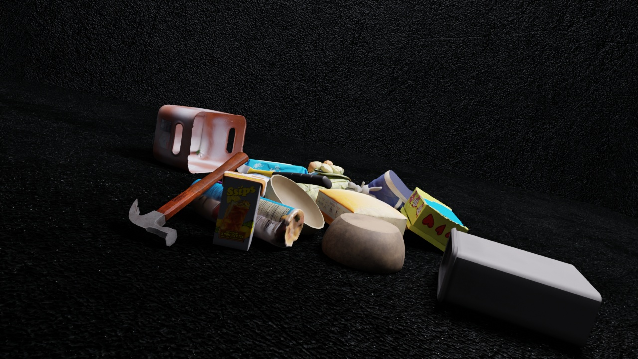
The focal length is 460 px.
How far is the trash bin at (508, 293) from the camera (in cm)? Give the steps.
Opposite edges: (441, 261), (597, 312)
Real span across the view ≈ 28.2 cm
Apparent span = √((597 − 441)² + (312 − 261)²) = 164 px
Distance = focal length × real span / apparent span = 460 × 28.2 / 164 = 79.1 cm
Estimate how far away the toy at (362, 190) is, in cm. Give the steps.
Opposite edges: (348, 182), (379, 190)
Real span across the view ≈ 8.6 cm
Apparent span = √((379 − 348)² + (190 − 182)²) = 32 px
Distance = focal length × real span / apparent span = 460 × 8.6 / 32 = 123.6 cm
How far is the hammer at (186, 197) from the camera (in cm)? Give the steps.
Opposite edges: (246, 154), (166, 245)
Real span across the view ≈ 22.5 cm
Apparent span = √((246 − 166)² + (245 − 154)²) = 121 px
Distance = focal length × real span / apparent span = 460 × 22.5 / 121 = 85.5 cm
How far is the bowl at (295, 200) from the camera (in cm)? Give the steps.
Opposite edges: (271, 177), (322, 228)
Real span across the view ≈ 15.3 cm
Apparent span = √((322 − 271)² + (228 − 177)²) = 72 px
Distance = focal length × real span / apparent span = 460 × 15.3 / 72 = 97.8 cm
